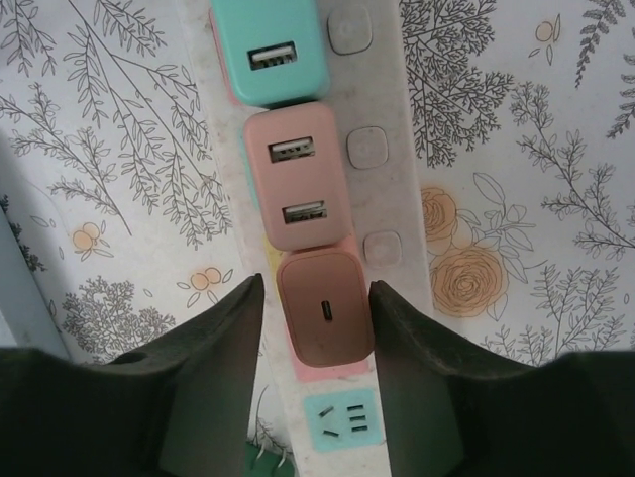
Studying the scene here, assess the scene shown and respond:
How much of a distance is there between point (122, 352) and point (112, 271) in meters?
0.05

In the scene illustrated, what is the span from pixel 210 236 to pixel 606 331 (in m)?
0.21

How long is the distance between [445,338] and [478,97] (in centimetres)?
12.7

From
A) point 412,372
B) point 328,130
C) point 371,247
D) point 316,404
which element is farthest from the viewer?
point 316,404

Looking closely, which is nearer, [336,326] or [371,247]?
[336,326]

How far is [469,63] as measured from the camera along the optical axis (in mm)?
169

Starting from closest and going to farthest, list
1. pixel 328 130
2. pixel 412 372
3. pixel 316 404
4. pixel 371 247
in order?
pixel 412 372 < pixel 328 130 < pixel 371 247 < pixel 316 404

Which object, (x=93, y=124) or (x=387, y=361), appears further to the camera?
(x=93, y=124)

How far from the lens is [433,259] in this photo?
19.8cm

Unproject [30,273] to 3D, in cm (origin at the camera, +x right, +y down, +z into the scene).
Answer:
(-14.7, 1.8, 20.3)

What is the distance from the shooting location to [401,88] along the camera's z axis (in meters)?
0.14

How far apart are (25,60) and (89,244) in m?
0.09

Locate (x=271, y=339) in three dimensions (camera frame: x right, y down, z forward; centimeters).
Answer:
(-2.1, 4.5, 17.9)

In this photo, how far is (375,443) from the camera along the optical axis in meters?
0.20

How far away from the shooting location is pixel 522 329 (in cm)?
20.9

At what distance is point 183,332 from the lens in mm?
92

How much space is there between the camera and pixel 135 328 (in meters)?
0.21

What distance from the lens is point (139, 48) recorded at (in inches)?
6.73

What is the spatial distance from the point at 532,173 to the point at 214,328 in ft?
0.53

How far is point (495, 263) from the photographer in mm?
198

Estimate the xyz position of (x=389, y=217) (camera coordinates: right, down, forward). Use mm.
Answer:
(29, -8, 158)

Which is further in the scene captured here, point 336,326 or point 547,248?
point 547,248

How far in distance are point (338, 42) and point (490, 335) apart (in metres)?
0.16
